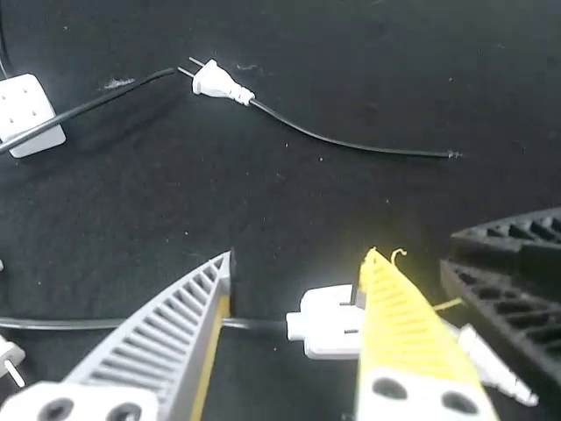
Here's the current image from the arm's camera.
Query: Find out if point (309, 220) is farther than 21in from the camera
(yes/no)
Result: no
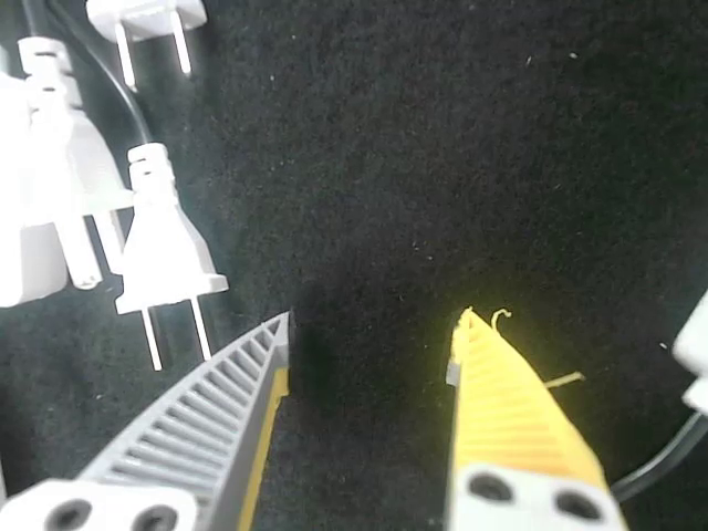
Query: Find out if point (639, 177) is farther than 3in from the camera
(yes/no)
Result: yes
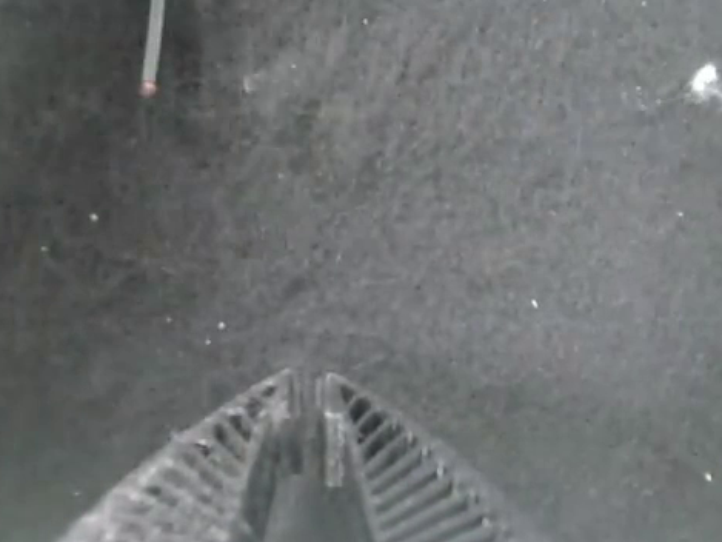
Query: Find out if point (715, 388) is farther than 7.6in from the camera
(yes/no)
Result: no
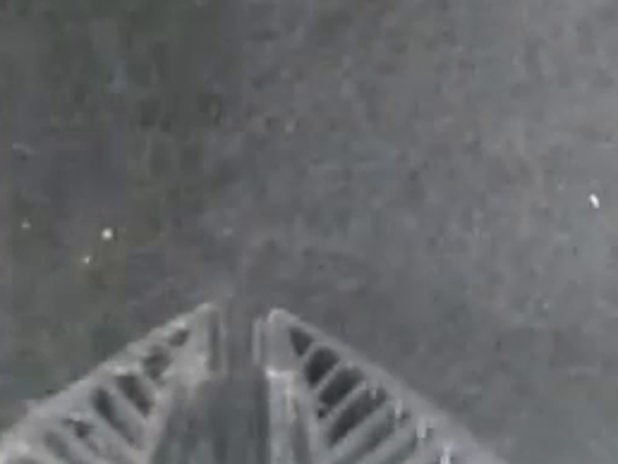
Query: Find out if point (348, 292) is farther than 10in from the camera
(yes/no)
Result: no
